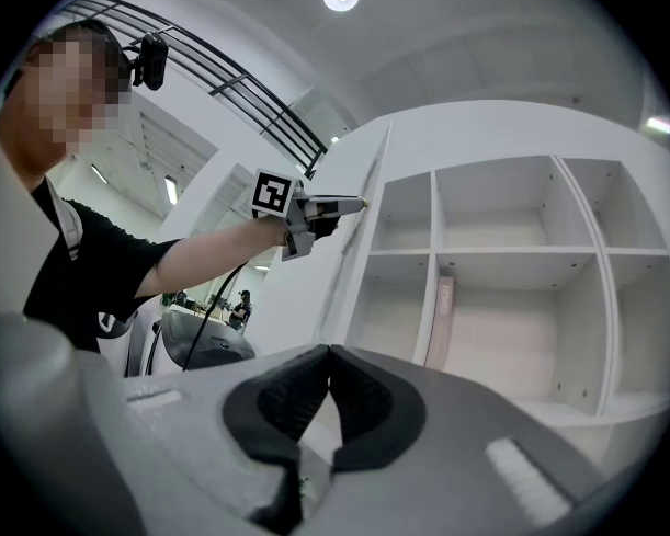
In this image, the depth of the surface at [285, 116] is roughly 70.5in.
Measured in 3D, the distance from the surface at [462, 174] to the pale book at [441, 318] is 18.3in.
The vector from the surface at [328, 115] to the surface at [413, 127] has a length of 102.1in.
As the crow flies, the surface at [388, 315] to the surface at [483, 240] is 17.7in.
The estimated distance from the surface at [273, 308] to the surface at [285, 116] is 100.5in.
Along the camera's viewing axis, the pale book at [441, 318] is 14.0in out.
